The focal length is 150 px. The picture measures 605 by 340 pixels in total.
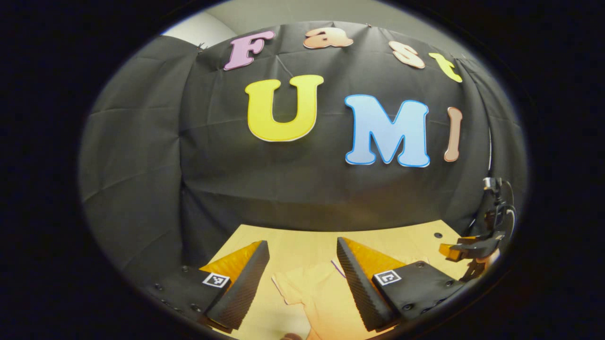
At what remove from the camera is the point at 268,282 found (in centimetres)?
37.2

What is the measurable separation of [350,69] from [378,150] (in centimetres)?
50.4

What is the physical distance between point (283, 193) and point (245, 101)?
57.3 cm

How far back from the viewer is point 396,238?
0.55m

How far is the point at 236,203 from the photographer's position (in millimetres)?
705

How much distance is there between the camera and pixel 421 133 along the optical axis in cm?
54.0

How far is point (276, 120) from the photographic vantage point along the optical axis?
0.65m

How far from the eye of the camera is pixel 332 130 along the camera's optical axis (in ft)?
2.05

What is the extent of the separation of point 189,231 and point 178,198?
0.901 ft

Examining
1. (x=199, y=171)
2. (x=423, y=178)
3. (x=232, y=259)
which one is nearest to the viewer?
(x=232, y=259)

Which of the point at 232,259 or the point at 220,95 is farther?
the point at 220,95

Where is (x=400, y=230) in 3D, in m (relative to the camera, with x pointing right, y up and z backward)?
(0.507, -0.337, -0.604)

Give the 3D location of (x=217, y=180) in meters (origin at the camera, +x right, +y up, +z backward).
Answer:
(-0.443, -0.042, -0.707)

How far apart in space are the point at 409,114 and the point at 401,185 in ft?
1.29

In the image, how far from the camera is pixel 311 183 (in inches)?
25.68

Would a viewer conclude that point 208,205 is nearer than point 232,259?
No

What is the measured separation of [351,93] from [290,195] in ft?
1.99

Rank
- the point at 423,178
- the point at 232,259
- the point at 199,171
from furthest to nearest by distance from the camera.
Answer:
the point at 199,171
the point at 423,178
the point at 232,259

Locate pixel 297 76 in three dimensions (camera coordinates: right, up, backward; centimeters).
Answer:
(-2.5, 56.1, -62.3)

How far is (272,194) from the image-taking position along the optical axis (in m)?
0.67

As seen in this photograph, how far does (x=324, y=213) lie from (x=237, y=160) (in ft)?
1.65

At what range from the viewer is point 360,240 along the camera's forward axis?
23.31 inches

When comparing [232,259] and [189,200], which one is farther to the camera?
[189,200]
